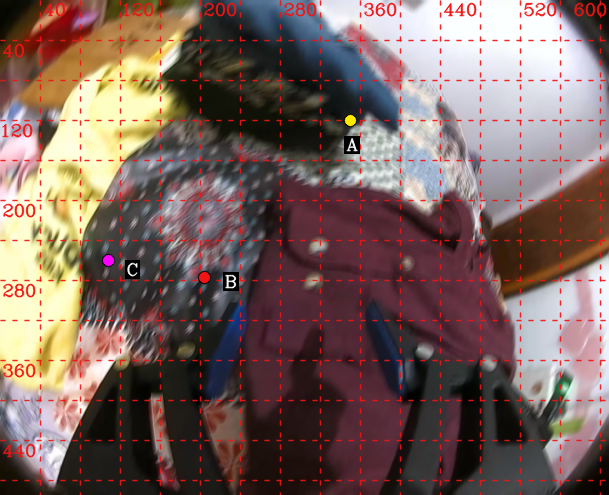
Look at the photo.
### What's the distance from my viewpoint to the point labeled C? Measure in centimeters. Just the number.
15.7

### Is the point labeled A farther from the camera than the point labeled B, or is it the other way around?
point labeled A

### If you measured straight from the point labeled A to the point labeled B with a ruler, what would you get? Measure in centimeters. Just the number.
24.0

